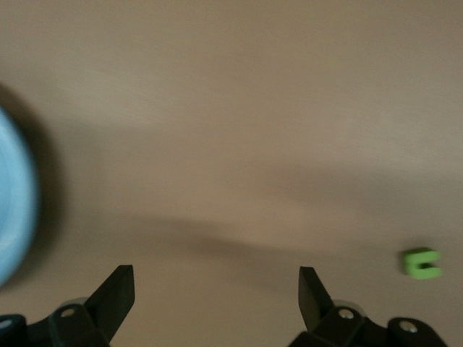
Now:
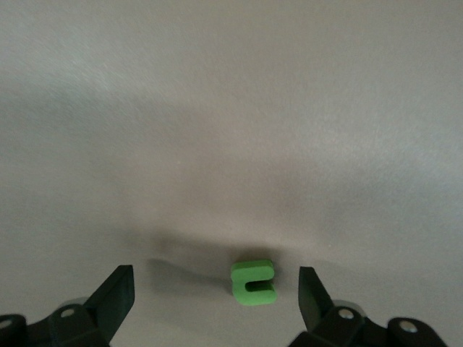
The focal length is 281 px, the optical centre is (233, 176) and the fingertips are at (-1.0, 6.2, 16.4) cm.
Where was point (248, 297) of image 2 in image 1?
[419, 273]
